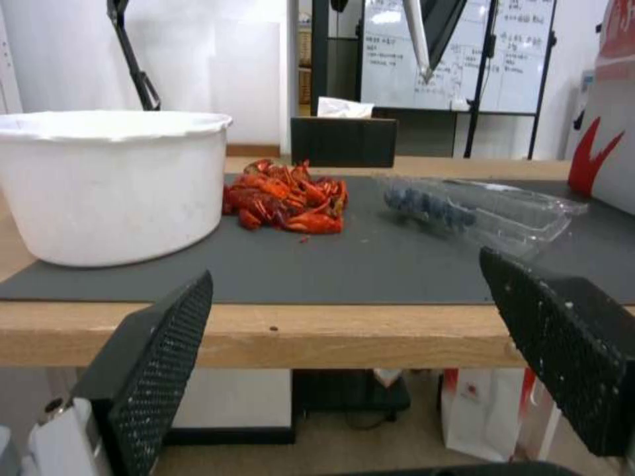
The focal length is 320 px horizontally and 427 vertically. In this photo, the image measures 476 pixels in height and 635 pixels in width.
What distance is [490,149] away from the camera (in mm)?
2793

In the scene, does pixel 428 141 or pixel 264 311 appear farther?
pixel 428 141

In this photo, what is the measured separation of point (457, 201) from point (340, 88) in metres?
2.42

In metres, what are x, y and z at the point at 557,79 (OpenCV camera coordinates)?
(1.955, -0.982, 2.574)

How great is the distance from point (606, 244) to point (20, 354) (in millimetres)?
573

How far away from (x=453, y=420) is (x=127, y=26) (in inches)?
50.98

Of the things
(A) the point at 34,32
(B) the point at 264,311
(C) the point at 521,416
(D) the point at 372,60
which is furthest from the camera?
(D) the point at 372,60

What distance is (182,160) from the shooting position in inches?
11.74

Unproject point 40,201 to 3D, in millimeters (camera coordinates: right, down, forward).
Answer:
(-231, -25, 267)

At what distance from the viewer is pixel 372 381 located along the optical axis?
124.4 centimetres

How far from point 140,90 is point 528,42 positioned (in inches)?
105.05

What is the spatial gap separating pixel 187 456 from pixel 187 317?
1.17 meters

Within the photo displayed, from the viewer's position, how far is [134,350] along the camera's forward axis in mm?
78

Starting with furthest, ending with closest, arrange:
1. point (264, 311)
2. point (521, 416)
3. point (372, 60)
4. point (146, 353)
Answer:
point (372, 60), point (521, 416), point (264, 311), point (146, 353)

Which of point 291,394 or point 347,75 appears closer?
point 291,394

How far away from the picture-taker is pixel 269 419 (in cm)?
109.0

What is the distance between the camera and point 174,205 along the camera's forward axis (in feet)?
1.00

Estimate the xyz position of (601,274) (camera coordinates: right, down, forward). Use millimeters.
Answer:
(277, 25, 308)

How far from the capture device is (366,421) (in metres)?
1.19

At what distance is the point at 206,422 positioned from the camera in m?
1.09

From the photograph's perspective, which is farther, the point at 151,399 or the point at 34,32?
the point at 34,32

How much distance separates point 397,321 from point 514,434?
104.7 centimetres

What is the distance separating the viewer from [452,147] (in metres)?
2.70
